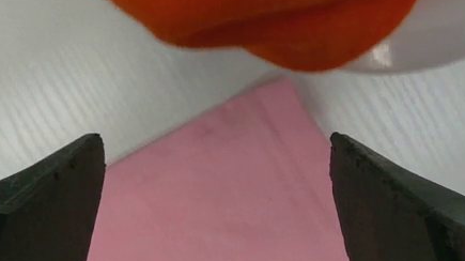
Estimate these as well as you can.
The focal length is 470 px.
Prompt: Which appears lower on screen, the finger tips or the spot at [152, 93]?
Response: The finger tips.

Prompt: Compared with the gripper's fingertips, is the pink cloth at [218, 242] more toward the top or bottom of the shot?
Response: Bottom.

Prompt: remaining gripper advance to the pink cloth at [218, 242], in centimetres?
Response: 0.5 centimetres.

